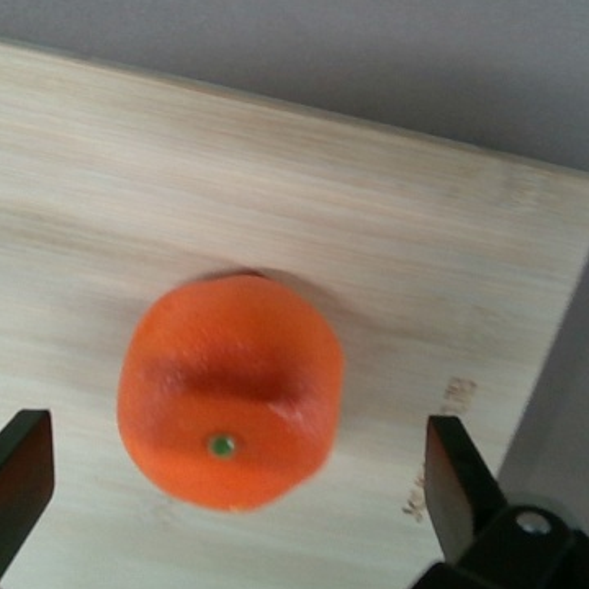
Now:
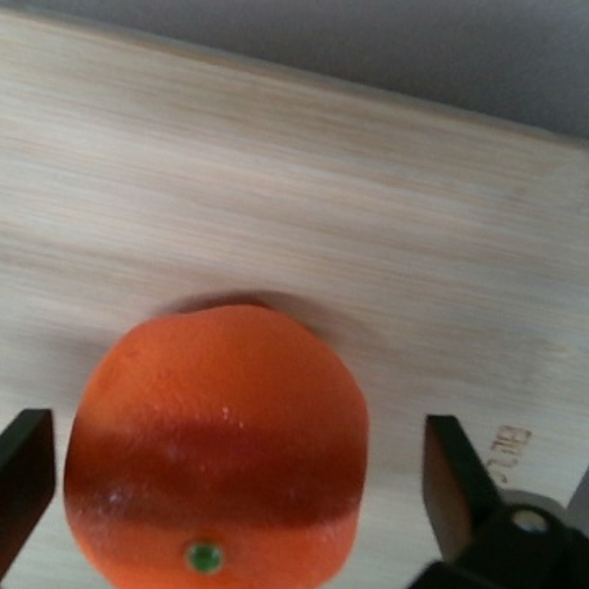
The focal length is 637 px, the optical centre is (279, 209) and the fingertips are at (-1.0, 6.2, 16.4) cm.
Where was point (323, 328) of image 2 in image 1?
[309, 296]
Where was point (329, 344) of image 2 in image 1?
[314, 310]
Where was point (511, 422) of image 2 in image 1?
[459, 375]
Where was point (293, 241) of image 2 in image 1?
[286, 229]
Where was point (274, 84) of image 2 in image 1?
[271, 112]
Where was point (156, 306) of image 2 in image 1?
[182, 280]
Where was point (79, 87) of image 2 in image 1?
[130, 115]
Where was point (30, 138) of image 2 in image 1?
[93, 152]
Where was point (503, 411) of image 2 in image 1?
[451, 365]
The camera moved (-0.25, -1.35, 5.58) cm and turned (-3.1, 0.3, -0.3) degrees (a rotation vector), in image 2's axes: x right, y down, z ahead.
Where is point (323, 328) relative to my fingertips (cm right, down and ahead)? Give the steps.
Match in image 1: (309, 296)
Lens distortion: small
Without the rotation = (309, 296) rotated by (3.1, -0.3, 0.3) degrees = (305, 261)
Parallax in y = 261 - 328 = -67 px
Pixels from centre = 261 - 209 = 52 px
Depth = (focal length * move down - pixels from centre * move ahead) / parallax = (637 * (-1.35) - 52 * 5.58) / (-67) = (-859.95 - 290.16) / (-67) = -1150.11 / (-67) = 17.2 cm
Right of the camera = (x - centre x) * depth / focal length = (323 - 279) * 17.2 / 637 = 1.2 cm
Down from the camera = (y - centre y) * depth / focal length = (328 - 209) * 17.2 / 637 = 3.2 cm
Offset = (right, down, depth) - fingertips = (1.2, 3.2, 17.2) - (-1.0, 6.2, 16.4) = (2.2, -3.0, 0.8) cm
Between the fingers? no
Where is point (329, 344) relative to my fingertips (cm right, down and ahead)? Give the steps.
Match in image 1: (314, 310)
Lens distortion: small
Without the rotation = (314, 310) rotated by (3.1, -0.3, 0.3) degrees = (310, 275)
Parallax in y = 275 - 344 = -69 px
Pixels from centre = 275 - 209 = 66 px
Depth = (focal length * move down - pixels from centre * move ahead) / parallax = (637 * (-1.35) - 66 * 5.58) / (-69) = (-859.95 - 368.28) / (-69) = -1228.23 / (-69) = 17.8 cm
Right of the camera = (x - centre x) * depth / focal length = (329 - 279) * 17.8 / 637 = 1.4 cm
Down from the camera = (y - centre y) * depth / focal length = (344 - 209) * 17.8 / 637 = 3.8 cm
Offset = (right, down, depth) - fingertips = (1.4, 3.8, 17.8) - (-1.0, 6.2, 16.4) = (2.4, -2.4, 1.4) cm
Between the fingers? no
